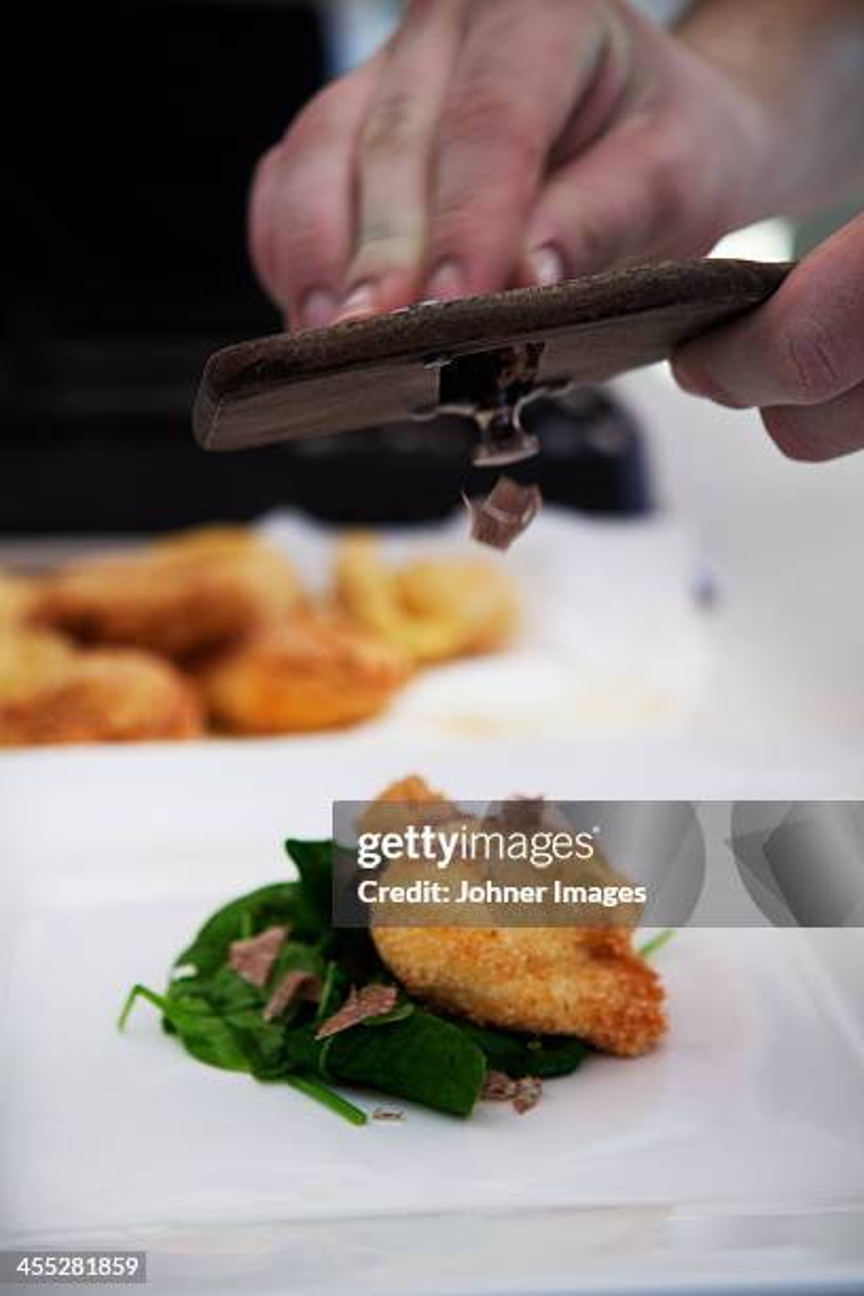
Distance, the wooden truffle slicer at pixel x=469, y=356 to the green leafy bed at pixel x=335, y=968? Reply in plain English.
Approximately 16.4 cm.
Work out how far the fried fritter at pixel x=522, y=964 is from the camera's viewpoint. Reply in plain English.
Estimated at 62.1 cm.
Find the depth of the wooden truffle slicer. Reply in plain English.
Roughly 56.5 cm.
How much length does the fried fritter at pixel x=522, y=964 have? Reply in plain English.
It's about 9.1 cm long.
